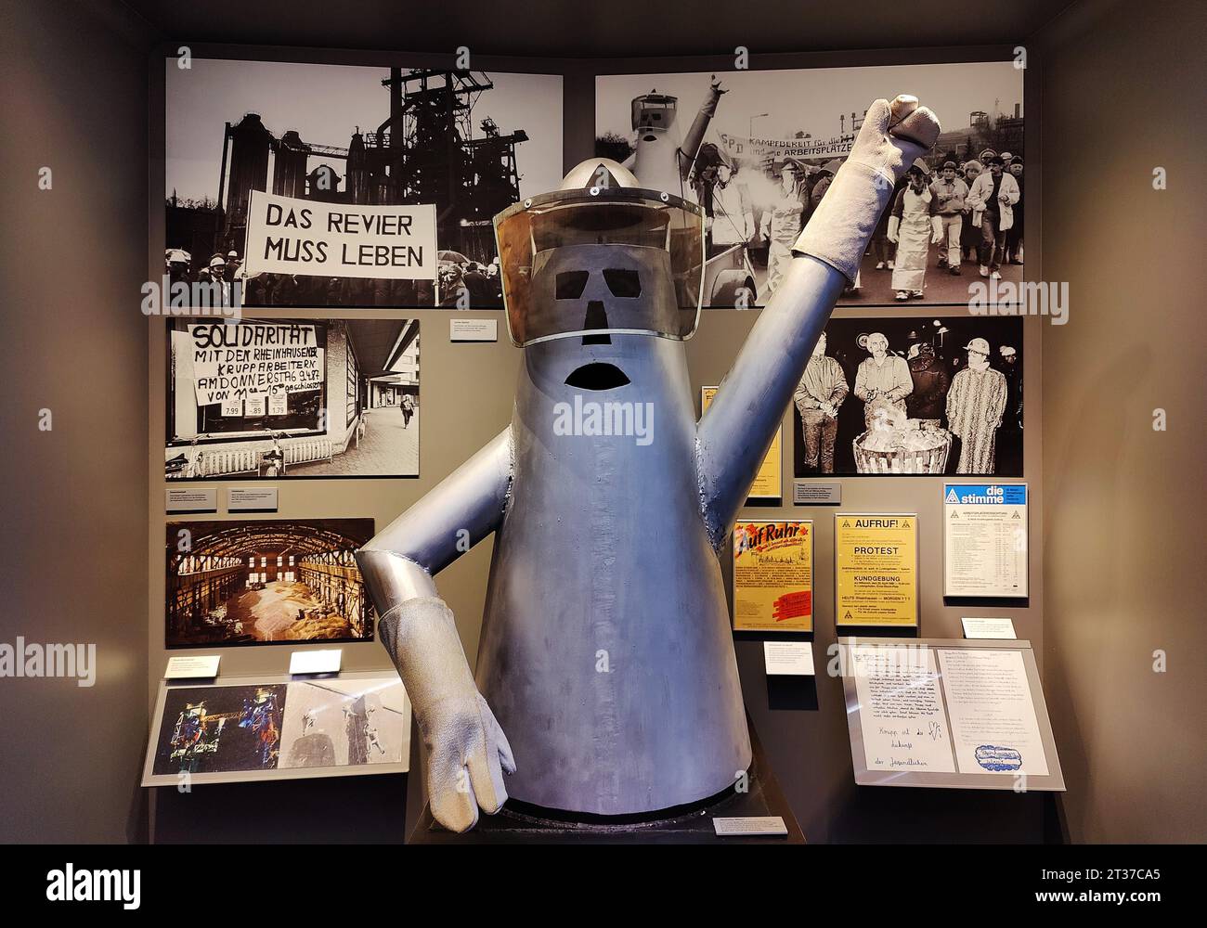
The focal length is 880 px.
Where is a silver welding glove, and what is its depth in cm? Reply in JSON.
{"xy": [447, 712], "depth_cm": 131.2}
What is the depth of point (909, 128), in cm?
155.0
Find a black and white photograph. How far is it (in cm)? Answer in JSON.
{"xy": [805, 152], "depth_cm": 203.6}
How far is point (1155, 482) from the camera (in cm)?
166.7
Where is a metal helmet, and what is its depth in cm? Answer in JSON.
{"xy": [602, 260], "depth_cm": 156.3}
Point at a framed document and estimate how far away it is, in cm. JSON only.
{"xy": [948, 714], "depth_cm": 188.8}
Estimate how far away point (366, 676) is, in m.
1.964
